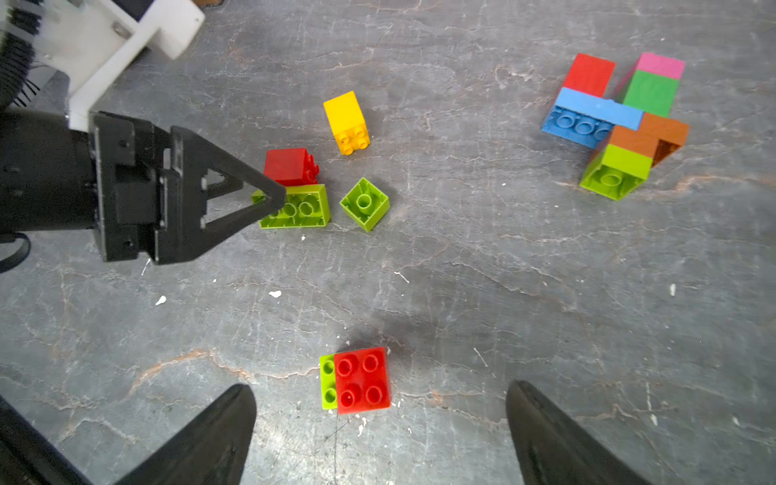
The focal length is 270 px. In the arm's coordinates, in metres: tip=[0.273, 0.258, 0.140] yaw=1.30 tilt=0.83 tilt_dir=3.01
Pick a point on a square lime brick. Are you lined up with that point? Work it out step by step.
Square lime brick: at (365, 204)
Going straight down, the gripper lands at: (406, 371)
Offset right in the image ≈ -0.033 m
Offset up in the image ≈ 0.130 m
Image right, in the arm's axes = (cos(yaw), sin(yaw)) = (cos(1.30), sin(1.30)) = (0.267, 0.964)
Image up, in the arm's axes = (-sin(yaw), cos(yaw)) = (-0.964, 0.267)
Move = offset right × image right + offset up × image up = -0.033 × (0.267, 0.964) + 0.130 × (-0.964, 0.267) = (-0.134, 0.003) m
New position = tip + move = (0.273, 0.258) + (-0.134, 0.003) = (0.139, 0.261) m
Distance to move = √((-0.134)² + 0.003²) = 0.134 m
Lined up (within 0.02 m)? 0.134 ≥ 0.02, so no
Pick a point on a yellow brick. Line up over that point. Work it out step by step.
Yellow brick: at (343, 112)
Going straight down, the gripper lands at: (406, 371)
Offset right in the image ≈ -0.052 m
Offset up in the image ≈ 0.213 m
Image right, in the arm's axes = (cos(yaw), sin(yaw)) = (cos(1.30), sin(1.30)) = (0.267, 0.964)
Image up, in the arm's axes = (-sin(yaw), cos(yaw)) = (-0.964, 0.267)
Move = offset right × image right + offset up × image up = -0.052 × (0.267, 0.964) + 0.213 × (-0.964, 0.267) = (-0.219, 0.007) m
New position = tip + move = (0.273, 0.258) + (-0.219, 0.007) = (0.054, 0.265) m
Distance to move = √((-0.219)² + 0.007²) = 0.219 m
Already lined up (within 0.02 m)? 0.219 ≥ 0.02, so no
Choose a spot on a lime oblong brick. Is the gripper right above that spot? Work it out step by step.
Lime oblong brick: at (327, 361)
Going straight down, the gripper lands at: (406, 371)
Offset right in the image ≈ -0.050 m
Offset up in the image ≈ 0.007 m
Image right, in the arm's axes = (cos(yaw), sin(yaw)) = (cos(1.30), sin(1.30)) = (0.267, 0.964)
Image up, in the arm's axes = (-sin(yaw), cos(yaw)) = (-0.964, 0.267)
Move = offset right × image right + offset up × image up = -0.050 × (0.267, 0.964) + 0.007 × (-0.964, 0.267) = (-0.020, -0.046) m
New position = tip + move = (0.273, 0.258) + (-0.020, -0.046) = (0.253, 0.212) m
Distance to move = √((-0.020)² + (-0.046)²) = 0.050 m
Lined up (within 0.02 m)? 0.050 ≥ 0.02, so no
